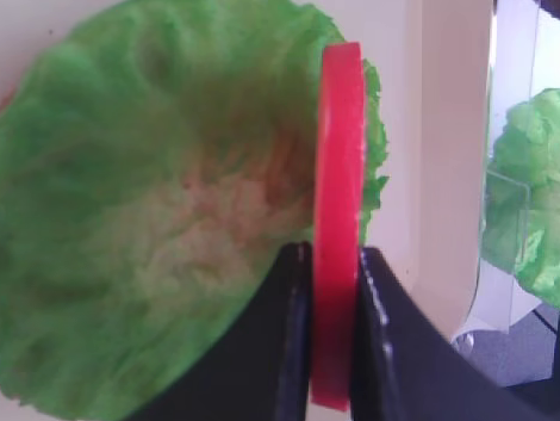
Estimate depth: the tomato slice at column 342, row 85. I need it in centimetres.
10.2 centimetres

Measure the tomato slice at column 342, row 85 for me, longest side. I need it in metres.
0.066 metres

